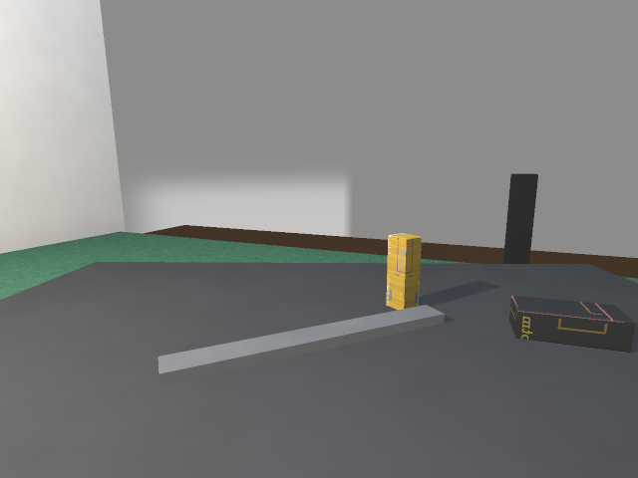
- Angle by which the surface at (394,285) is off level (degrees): 90 deg
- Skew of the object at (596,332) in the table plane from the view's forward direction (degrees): 71 deg
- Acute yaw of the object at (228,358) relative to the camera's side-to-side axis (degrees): 24 deg
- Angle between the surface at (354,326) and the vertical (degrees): 90 deg
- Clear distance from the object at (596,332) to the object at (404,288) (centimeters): 7.6 cm
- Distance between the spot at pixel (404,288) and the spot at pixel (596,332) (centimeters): 14.2 cm
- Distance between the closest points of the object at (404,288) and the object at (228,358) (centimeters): 0.8 cm
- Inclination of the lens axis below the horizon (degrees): 11 deg
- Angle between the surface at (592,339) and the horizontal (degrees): 90 deg
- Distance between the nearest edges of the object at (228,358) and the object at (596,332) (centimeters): 5.2 cm
